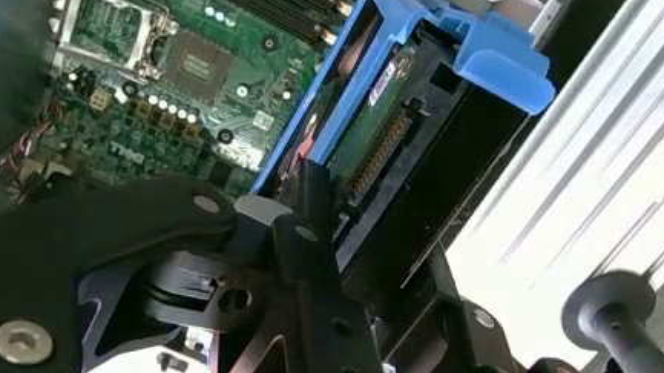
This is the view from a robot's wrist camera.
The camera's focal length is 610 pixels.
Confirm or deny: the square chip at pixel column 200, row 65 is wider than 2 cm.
Yes

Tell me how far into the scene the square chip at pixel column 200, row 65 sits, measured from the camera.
Depth: 16.6 in.

